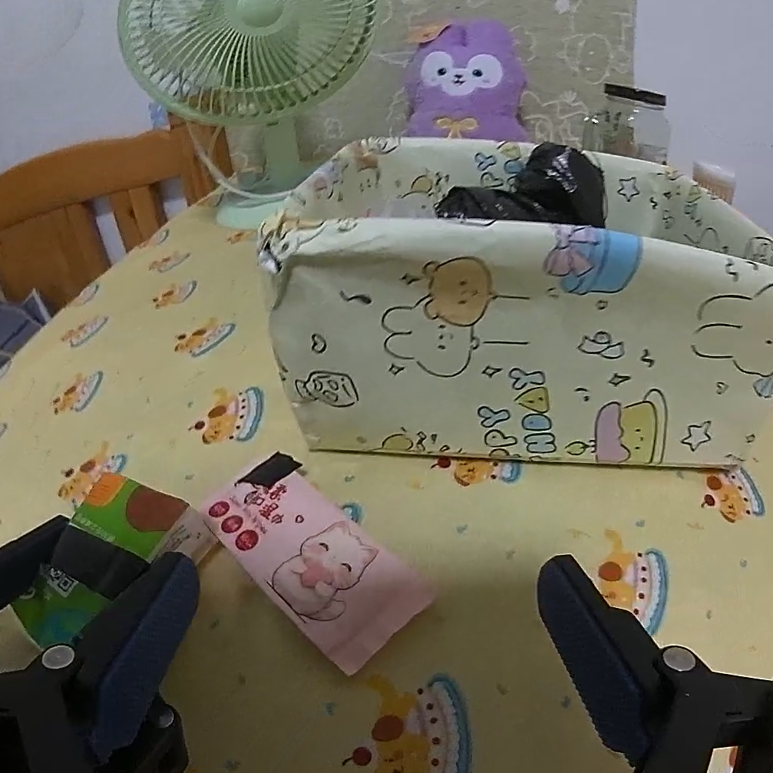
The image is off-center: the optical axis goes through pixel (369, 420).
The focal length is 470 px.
Measured from the camera, what are the coordinates of the purple plush along x right, y up, z backward? Please use centimeters.
=> [10.7, 37.9, -39.4]
I need the 3D location of the pink wet-wipe pack in the camera's coordinate frame (x right, y up, z backward). What is it in centimeters?
=> [-0.8, -5.0, -14.3]
